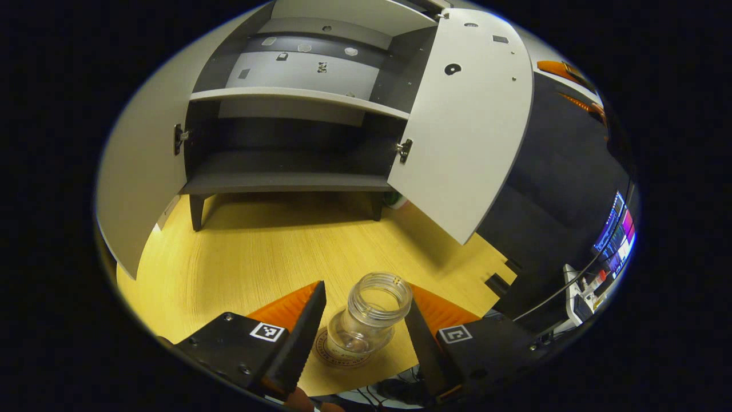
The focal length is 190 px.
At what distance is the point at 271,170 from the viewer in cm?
33.6

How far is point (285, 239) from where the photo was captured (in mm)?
330

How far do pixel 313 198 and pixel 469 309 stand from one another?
1.563ft

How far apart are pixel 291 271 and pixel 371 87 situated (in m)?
0.627

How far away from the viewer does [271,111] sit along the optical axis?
39.7 centimetres

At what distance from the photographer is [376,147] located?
0.453m

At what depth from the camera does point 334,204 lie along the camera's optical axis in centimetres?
48.2

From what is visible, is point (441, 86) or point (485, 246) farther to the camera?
point (485, 246)

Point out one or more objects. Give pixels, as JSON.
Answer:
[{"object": "bottle", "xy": [369, 318]}, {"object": "coaster", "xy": [343, 355]}]

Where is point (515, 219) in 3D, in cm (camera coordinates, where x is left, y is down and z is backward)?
(-73.1, 6.0, -67.0)

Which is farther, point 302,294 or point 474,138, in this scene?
point 474,138

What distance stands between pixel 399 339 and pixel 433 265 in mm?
205

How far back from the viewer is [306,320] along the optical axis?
85mm

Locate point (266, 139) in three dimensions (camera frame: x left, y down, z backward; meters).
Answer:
(0.289, -0.228, -0.443)

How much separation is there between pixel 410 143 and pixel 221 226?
17.44 inches

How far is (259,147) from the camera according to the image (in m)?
0.444

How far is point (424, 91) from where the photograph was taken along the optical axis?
11.58 inches

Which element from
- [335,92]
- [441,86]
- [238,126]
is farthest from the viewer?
[335,92]
